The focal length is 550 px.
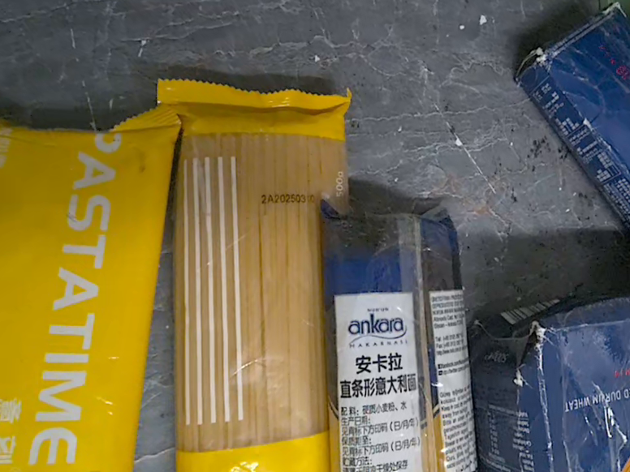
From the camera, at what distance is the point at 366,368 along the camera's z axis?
0.243 metres

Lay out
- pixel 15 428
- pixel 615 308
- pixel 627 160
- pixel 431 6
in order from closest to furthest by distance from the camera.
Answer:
pixel 15 428 → pixel 615 308 → pixel 627 160 → pixel 431 6

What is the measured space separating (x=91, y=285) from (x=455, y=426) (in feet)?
0.564

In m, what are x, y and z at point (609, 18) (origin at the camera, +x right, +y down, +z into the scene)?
(0.178, -0.123, 0.302)

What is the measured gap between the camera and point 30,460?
8.93 inches

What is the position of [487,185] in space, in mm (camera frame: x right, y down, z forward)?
(104, -29, 312)

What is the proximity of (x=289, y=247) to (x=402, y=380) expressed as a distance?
7.6 centimetres

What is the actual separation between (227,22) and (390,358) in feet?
0.596

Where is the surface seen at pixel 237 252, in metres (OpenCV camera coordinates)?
(-0.033, 0.006, 0.251)

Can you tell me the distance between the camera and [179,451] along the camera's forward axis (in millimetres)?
250

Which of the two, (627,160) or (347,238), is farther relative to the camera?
(627,160)

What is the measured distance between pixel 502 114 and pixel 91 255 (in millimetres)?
234

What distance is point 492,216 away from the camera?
1.020 feet

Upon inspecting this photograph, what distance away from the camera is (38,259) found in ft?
0.774

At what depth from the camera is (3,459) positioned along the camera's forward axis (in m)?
0.225

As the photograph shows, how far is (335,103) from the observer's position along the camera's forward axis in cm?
27.8

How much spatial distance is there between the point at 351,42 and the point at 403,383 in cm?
17.5

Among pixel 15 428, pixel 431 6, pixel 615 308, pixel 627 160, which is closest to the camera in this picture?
pixel 15 428

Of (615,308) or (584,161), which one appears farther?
(584,161)

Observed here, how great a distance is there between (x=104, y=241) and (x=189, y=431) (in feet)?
0.274

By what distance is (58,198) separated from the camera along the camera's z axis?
24.0 centimetres

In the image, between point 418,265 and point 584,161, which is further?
point 584,161

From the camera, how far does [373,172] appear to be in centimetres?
29.8
